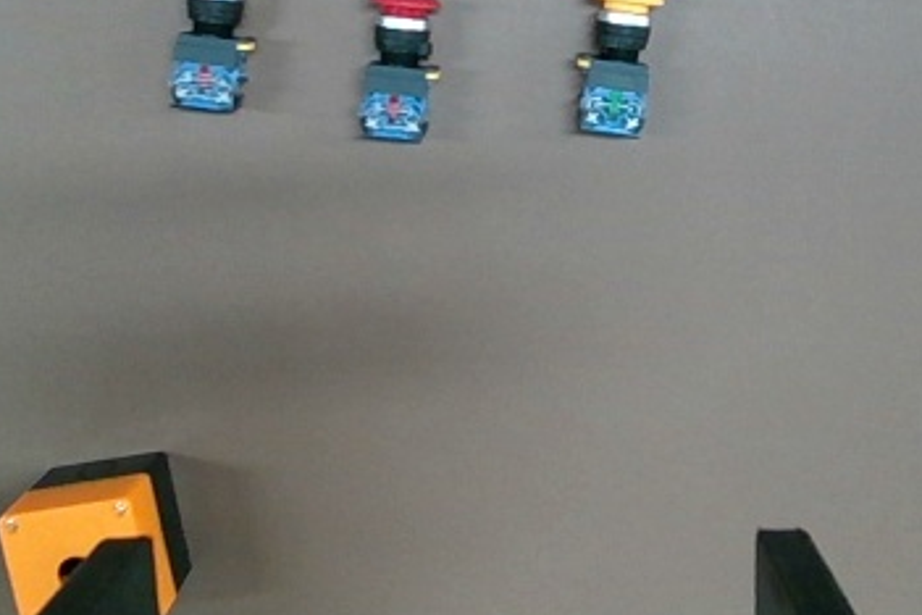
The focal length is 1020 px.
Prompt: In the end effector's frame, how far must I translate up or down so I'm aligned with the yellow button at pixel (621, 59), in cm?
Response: up 8.0

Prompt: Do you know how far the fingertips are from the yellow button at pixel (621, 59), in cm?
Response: 41.4

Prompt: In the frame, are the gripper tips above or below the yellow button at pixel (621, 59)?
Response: below

